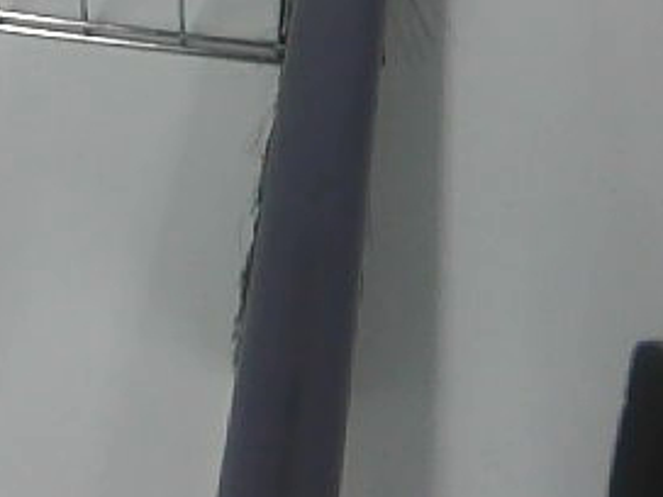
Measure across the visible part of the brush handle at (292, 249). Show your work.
Real span ≈ 3.0 cm
Opposite edges: (252, 245), (361, 256)
Span in pixels = √((361 − 252)² + (256 − 245)²) = 110 px
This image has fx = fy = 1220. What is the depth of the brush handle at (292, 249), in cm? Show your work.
Depth = focal length × real span ÷ span in pixels = 1220 × 3.0 ÷ 110 = 33.3 cm
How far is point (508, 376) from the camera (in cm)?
41.7
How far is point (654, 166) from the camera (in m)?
0.45
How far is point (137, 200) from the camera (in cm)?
44.7
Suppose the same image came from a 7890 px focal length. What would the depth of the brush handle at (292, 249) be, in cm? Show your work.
Depth = focal length × real span ÷ span in pixels = 7890 × 3.0 ÷ 110 = 215.2 cm
